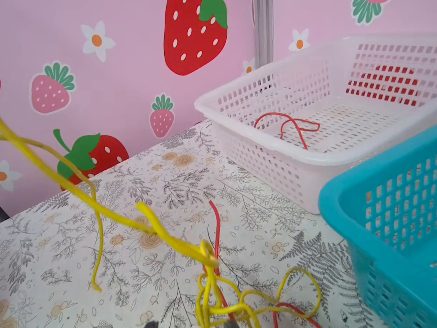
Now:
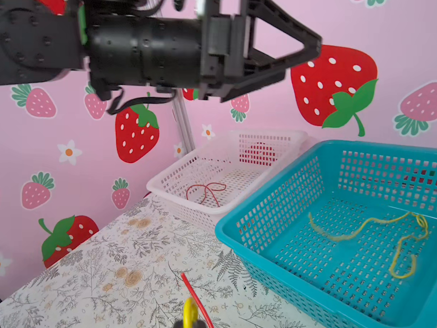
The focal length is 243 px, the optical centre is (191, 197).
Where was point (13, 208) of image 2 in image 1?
[21, 108]
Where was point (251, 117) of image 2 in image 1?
[391, 14]
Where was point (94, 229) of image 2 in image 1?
[123, 157]
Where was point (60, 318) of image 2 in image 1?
[50, 266]
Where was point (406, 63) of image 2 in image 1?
out of view
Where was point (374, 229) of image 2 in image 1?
out of view
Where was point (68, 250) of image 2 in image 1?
[89, 176]
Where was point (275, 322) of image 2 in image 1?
out of view
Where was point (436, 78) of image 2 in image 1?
out of view
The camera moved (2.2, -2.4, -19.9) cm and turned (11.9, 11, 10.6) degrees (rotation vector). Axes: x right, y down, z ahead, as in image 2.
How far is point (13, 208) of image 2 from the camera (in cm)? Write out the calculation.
Same point in image 1: (21, 108)
Lens distortion: small, but non-square pixels can throw off triangulation
Depth ≈ 59.8 cm
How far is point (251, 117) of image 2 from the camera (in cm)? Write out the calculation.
Same point in image 1: (391, 14)
Lens distortion: small, but non-square pixels can throw off triangulation
Depth ≈ 72.0 cm
